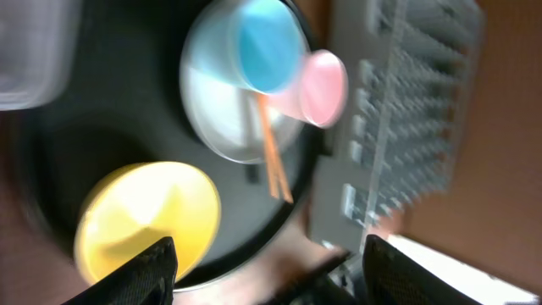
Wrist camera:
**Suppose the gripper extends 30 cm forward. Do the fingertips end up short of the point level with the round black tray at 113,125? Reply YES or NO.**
NO

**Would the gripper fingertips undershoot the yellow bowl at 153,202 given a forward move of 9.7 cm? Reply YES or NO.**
YES

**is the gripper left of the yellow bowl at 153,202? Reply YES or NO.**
NO

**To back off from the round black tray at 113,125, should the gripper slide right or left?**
Right

